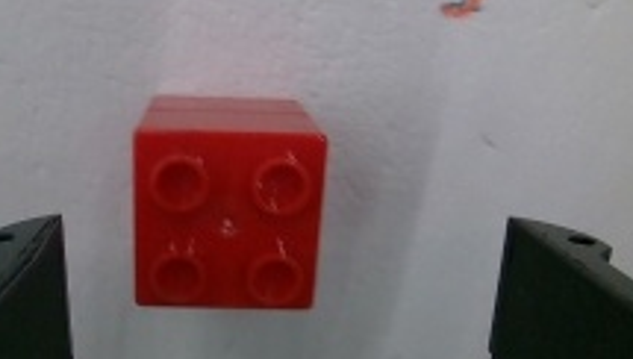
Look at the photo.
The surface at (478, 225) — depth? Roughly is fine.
about 161 mm
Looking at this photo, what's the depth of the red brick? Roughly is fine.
about 105 mm
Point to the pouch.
no pouch in view
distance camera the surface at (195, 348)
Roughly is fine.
about 157 mm
